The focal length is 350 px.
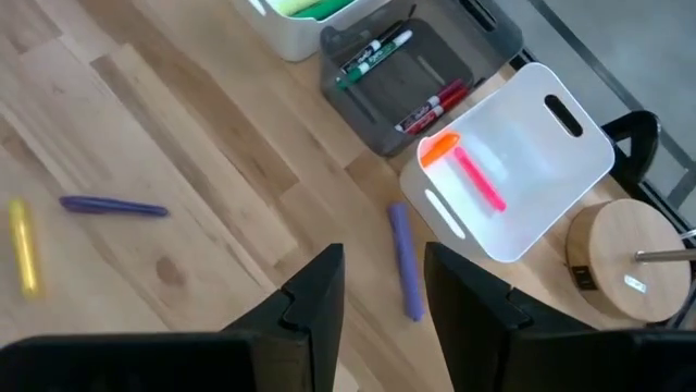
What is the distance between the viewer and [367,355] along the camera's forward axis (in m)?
0.348

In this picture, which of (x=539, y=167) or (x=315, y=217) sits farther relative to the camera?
(x=539, y=167)

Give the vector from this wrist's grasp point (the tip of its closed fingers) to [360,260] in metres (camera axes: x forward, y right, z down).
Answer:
(0.259, -0.004, 0.049)

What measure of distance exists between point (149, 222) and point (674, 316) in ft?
1.919

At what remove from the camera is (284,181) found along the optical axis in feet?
1.217

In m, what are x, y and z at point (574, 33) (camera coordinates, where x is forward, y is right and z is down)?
(1.727, 1.092, -0.804)

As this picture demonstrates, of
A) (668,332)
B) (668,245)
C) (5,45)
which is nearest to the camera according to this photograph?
(668,332)

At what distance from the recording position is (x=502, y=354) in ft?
0.199

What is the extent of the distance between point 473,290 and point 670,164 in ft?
7.300

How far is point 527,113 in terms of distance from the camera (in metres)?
0.415

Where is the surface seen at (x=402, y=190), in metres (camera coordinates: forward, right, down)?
(0.392, 0.054, -0.006)

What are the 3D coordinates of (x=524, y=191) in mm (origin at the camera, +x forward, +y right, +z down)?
(422, 205, -6)

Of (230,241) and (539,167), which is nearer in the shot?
(230,241)

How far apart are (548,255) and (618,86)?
1.777m

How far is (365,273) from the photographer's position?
0.366 meters

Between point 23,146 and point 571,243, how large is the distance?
22.89 inches

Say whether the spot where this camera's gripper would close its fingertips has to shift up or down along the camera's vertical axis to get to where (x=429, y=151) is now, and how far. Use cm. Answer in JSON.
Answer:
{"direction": "up", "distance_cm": 6.8}

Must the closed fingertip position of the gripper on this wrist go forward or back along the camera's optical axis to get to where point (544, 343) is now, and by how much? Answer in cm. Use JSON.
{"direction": "back", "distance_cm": 5.9}

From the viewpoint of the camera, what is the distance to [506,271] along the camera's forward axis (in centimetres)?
39.8

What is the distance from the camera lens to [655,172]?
1667 mm

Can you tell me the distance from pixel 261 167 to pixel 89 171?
160 millimetres

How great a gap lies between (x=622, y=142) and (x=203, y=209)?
546 millimetres

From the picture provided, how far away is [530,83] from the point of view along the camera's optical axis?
1.274 ft

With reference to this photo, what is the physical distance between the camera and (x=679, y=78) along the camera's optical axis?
1.813 metres

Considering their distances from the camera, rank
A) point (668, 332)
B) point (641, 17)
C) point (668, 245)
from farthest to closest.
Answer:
point (641, 17) → point (668, 245) → point (668, 332)

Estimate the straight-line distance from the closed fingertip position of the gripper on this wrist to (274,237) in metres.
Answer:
0.263

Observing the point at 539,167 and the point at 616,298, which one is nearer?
the point at 616,298
